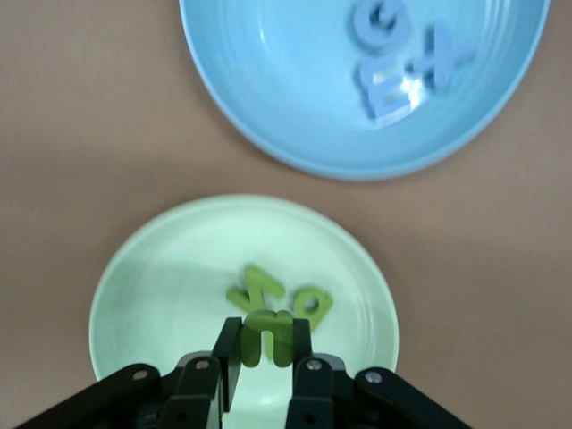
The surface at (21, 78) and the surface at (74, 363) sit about 195 millimeters from each other.
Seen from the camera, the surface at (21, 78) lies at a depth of 211 millimeters.
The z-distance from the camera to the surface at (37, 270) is 234 millimeters.
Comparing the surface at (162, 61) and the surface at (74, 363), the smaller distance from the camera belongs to the surface at (162, 61).
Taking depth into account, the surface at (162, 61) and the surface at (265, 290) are 158 millimeters apart.
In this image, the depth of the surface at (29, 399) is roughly 253 millimeters.
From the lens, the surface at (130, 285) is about 222 millimeters away.
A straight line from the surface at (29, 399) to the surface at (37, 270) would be 101 millimeters long.
